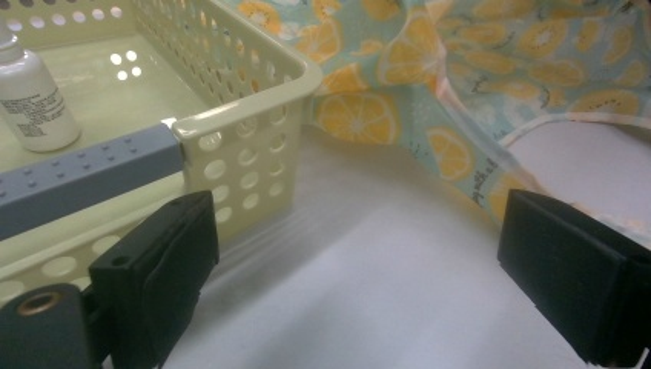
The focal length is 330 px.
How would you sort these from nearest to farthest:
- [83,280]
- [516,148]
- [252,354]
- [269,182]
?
[83,280]
[252,354]
[269,182]
[516,148]

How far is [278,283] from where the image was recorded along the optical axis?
6.38 inches

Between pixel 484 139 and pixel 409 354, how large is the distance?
0.352 feet

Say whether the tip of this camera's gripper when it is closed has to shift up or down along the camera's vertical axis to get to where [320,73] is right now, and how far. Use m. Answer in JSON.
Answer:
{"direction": "up", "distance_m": 0.054}

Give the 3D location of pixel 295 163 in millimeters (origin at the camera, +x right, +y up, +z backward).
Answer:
(-15, 10, -165)

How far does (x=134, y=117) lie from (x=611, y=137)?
37.3 centimetres

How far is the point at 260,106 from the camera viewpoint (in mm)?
118

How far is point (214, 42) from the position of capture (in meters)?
0.205

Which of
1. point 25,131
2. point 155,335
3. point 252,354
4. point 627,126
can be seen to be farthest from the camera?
point 627,126

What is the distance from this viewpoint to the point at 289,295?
0.158 m

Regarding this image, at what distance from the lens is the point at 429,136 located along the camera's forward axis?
18.2 centimetres

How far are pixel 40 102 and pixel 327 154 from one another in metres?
0.168

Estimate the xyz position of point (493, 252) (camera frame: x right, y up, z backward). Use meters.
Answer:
(0.094, -0.038, -0.186)

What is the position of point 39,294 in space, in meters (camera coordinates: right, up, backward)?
(-0.049, -0.019, -0.056)

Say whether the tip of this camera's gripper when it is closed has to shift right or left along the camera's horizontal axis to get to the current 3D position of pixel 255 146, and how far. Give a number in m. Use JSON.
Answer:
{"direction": "left", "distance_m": 0.039}

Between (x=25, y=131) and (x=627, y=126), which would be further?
(x=627, y=126)

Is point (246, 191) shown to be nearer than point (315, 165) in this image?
Yes

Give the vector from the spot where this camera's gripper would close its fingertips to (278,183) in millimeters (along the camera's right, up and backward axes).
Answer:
(-33, 8, -55)

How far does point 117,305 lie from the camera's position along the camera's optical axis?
0.058 metres

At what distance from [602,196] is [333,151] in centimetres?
18.6

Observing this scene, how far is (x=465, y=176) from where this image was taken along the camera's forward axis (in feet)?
0.575

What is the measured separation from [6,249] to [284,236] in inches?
5.29

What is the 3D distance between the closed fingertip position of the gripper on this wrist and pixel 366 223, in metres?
0.081

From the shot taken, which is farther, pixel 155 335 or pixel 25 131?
pixel 25 131

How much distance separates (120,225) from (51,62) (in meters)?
0.257

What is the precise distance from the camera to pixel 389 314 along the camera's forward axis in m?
0.157

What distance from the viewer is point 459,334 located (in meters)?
0.154
